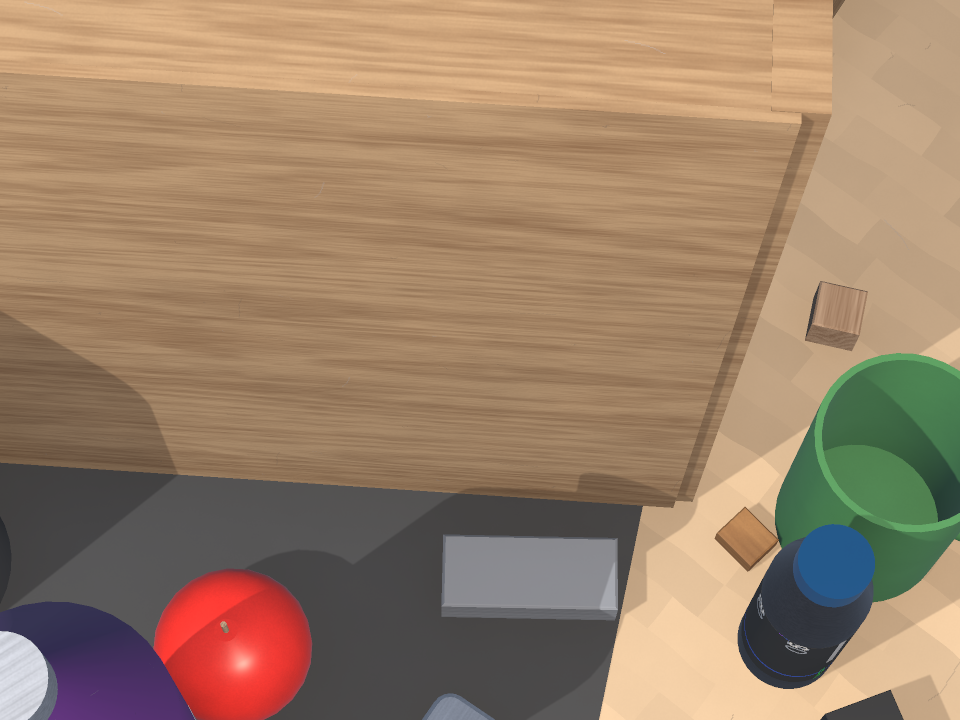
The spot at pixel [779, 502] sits 953 millimeters from the camera.
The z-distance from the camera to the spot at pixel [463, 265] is 722 millimeters.
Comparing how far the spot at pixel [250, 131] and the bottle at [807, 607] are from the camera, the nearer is the spot at pixel [250, 131].
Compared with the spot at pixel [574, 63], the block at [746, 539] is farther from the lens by 334 millimeters.
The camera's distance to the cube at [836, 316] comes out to 977 millimeters.
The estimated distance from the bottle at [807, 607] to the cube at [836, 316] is 186 millimeters.
